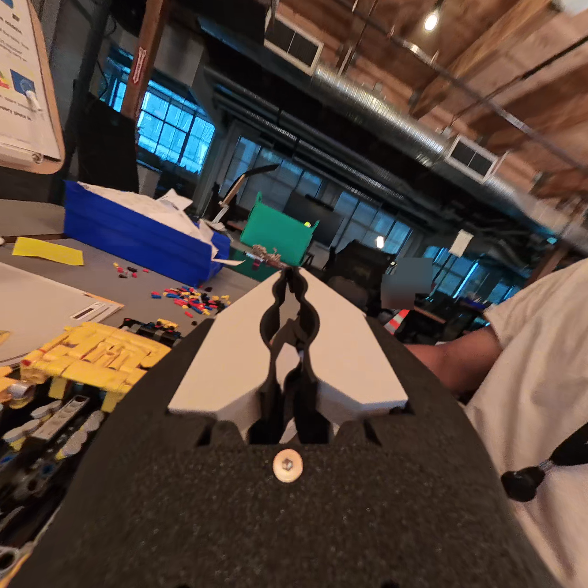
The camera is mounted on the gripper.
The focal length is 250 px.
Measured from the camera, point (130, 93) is 3.43m away.
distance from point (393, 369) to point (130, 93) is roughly 4.94m
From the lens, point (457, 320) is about 3.81m away.
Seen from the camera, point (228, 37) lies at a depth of 2.98m.
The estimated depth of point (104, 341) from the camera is 0.18m.
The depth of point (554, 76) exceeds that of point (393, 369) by 2.47m.
